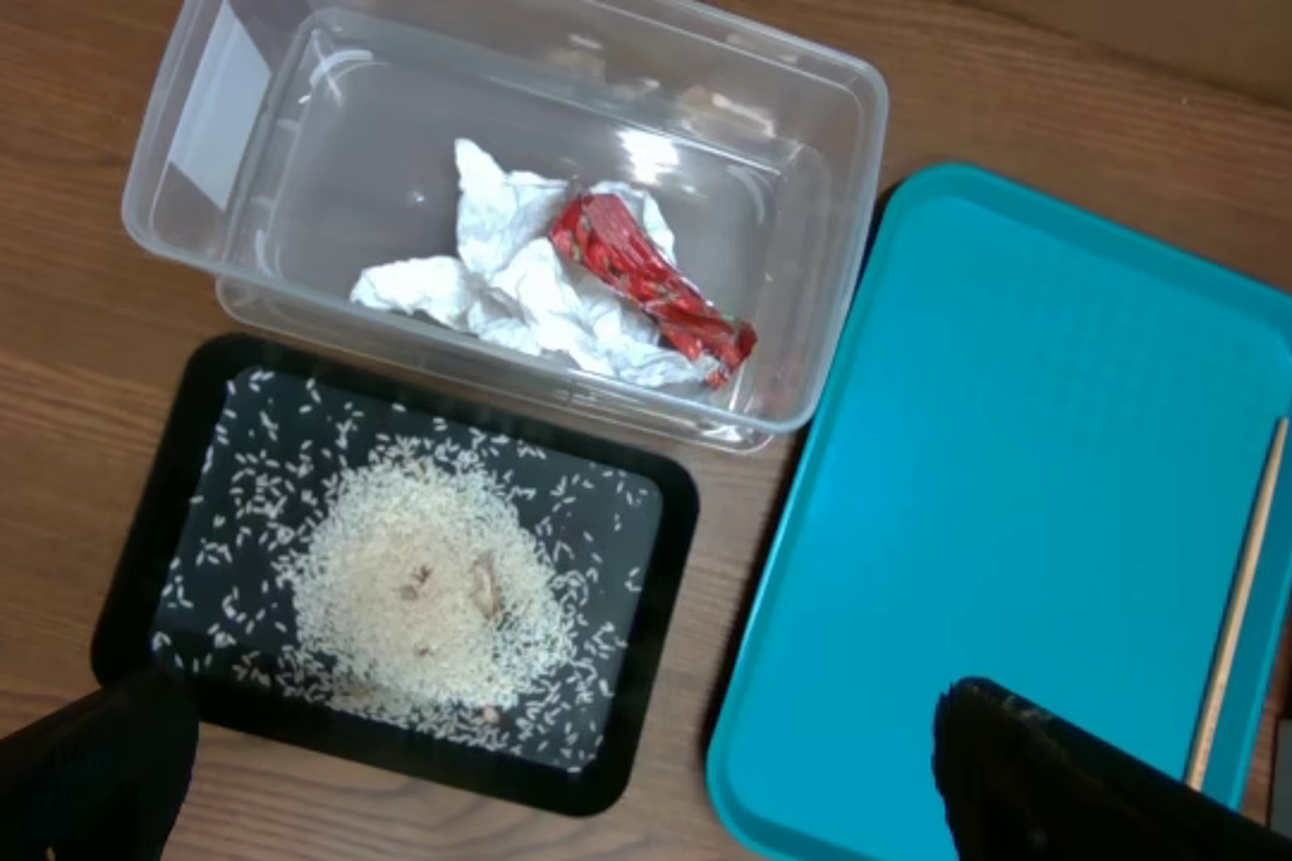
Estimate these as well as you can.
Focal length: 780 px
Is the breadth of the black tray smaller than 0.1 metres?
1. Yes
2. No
2
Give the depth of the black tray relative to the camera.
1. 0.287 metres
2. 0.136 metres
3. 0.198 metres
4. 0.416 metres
4
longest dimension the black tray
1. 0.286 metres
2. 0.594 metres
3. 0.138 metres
1
